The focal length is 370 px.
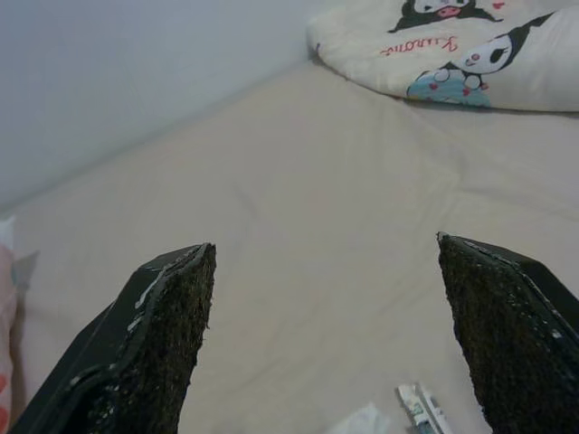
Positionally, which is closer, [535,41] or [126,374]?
[126,374]

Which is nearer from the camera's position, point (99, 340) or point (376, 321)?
point (99, 340)

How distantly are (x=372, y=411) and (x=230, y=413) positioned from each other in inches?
5.63

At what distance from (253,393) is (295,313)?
0.099m

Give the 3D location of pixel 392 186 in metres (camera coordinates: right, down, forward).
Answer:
(0.146, -0.047, 0.543)

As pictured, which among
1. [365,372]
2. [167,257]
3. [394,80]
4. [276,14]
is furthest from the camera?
[276,14]

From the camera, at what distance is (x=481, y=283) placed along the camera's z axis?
0.082 meters

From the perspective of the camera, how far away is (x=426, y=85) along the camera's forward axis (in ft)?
2.039

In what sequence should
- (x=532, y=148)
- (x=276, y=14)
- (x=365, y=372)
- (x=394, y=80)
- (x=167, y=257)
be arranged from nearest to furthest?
(x=167, y=257) → (x=365, y=372) → (x=532, y=148) → (x=394, y=80) → (x=276, y=14)

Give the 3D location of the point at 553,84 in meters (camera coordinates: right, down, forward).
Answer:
(0.386, -0.199, 0.539)

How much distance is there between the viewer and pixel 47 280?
0.566 meters

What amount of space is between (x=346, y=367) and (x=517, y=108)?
49.5 centimetres

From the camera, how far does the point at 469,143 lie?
0.567m

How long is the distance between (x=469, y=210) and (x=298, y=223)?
0.233 metres

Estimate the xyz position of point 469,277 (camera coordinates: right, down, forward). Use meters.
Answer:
(0.042, 0.014, 0.088)

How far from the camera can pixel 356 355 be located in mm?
386

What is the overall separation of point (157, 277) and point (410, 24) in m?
0.906

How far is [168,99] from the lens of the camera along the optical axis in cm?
81.4

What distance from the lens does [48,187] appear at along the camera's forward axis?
0.799m

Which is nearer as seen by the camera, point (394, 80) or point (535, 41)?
point (535, 41)

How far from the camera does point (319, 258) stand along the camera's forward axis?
483 mm

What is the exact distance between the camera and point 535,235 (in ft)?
1.436

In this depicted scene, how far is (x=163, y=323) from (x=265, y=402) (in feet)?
1.146
